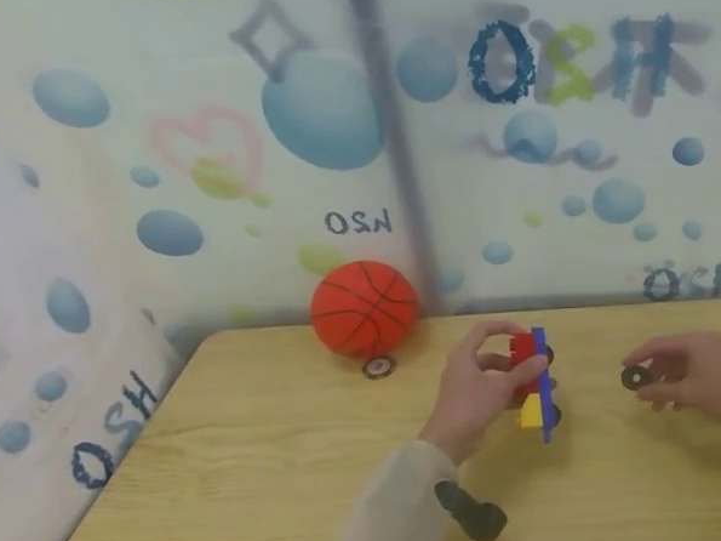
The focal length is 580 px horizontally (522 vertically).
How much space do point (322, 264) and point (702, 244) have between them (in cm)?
46.0

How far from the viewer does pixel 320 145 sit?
63.9 centimetres

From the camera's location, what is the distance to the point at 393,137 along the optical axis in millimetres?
611

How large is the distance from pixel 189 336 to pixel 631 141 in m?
0.603

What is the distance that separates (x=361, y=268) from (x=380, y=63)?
0.780ft

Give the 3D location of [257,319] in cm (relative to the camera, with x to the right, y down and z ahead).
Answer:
(-12.6, 7.0, 79.8)

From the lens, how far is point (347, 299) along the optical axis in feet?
2.129

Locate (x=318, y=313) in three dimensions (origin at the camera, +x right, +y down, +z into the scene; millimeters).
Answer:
(-43, 53, 666)

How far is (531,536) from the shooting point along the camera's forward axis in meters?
0.451

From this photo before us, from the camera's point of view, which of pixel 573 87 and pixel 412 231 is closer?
pixel 573 87

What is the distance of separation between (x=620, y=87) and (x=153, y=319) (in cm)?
61.7

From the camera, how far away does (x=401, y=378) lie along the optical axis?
0.667 meters

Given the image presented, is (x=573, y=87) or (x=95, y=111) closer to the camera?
(x=573, y=87)

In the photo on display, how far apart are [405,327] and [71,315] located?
0.318 m

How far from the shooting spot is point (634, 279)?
26.03 inches

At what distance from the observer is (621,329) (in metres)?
0.647

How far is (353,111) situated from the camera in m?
0.601

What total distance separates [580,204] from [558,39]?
0.194 metres

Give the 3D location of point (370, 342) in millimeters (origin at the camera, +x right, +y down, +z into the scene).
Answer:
(11, 88, 649)

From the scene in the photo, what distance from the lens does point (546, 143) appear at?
595 mm
